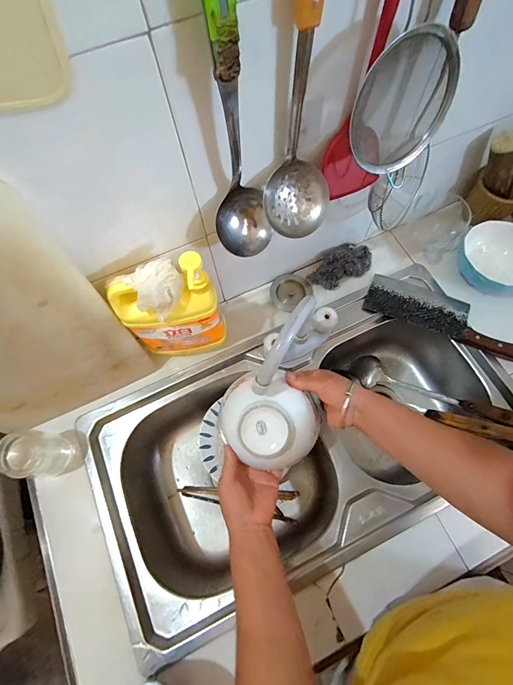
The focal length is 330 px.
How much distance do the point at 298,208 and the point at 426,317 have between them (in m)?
0.341

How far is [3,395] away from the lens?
507 millimetres

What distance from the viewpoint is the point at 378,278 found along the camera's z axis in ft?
2.230

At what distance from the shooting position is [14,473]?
1.689ft

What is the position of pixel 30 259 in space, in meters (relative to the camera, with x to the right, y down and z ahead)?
(-0.248, -0.091, 0.368)

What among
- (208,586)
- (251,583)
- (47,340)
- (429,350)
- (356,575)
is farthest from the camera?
(429,350)

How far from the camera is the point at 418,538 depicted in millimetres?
522

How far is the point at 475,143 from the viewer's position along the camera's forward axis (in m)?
0.590

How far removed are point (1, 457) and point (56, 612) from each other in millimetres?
256

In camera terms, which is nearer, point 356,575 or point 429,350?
point 356,575

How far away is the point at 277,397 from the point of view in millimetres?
430

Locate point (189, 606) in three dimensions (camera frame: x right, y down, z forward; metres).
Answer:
(-0.104, 0.411, 0.520)

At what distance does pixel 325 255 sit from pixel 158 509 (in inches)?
24.20

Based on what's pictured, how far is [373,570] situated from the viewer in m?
0.517

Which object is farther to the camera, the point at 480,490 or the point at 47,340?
the point at 47,340

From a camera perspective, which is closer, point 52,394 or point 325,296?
point 52,394

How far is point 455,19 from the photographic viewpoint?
336mm

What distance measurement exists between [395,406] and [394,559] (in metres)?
0.279

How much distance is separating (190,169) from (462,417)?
596mm

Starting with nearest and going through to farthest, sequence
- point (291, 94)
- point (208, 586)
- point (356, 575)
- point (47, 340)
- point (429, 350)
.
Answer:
point (291, 94)
point (47, 340)
point (356, 575)
point (208, 586)
point (429, 350)

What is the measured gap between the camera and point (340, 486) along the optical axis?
1.865 feet

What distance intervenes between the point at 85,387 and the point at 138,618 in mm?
363

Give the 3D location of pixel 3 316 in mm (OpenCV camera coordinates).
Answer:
(-313, -32, 415)
